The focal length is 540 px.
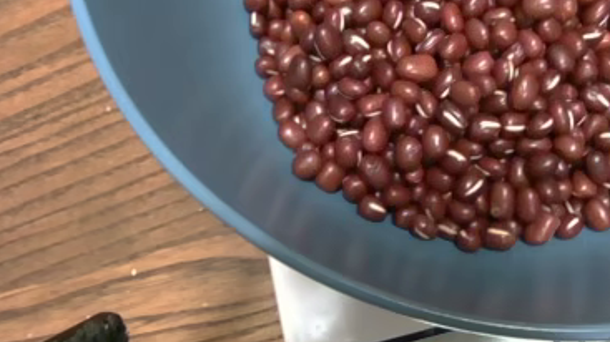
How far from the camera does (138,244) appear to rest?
0.19m

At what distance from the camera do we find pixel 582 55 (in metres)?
0.12

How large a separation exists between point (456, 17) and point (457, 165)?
37 millimetres

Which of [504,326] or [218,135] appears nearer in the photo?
[504,326]

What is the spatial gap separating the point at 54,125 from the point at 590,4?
0.18 meters

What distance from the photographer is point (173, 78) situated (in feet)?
0.35

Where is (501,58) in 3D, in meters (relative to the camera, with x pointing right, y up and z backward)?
(0.046, 0.026, -0.121)

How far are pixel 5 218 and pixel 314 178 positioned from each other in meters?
0.13

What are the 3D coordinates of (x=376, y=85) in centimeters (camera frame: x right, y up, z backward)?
(1.7, 2.1, -12.8)

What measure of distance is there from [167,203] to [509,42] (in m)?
0.12

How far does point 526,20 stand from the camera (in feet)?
0.40

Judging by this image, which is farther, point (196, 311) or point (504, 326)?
point (196, 311)

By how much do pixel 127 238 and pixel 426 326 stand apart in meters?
0.10

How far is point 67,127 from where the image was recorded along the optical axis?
206 mm

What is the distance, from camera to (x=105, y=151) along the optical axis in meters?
0.20

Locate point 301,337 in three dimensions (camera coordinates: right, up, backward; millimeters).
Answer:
(0, -46, -153)

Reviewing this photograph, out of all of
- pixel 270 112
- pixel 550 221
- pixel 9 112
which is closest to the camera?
pixel 550 221

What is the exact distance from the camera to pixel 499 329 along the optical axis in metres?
0.07

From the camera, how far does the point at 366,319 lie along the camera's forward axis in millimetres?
150

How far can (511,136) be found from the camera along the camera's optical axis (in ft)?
0.39

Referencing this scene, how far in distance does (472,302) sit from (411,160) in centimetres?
4.5

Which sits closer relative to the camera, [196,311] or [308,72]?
[308,72]

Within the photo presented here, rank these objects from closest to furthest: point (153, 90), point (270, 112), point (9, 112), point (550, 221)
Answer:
1. point (153, 90)
2. point (550, 221)
3. point (270, 112)
4. point (9, 112)
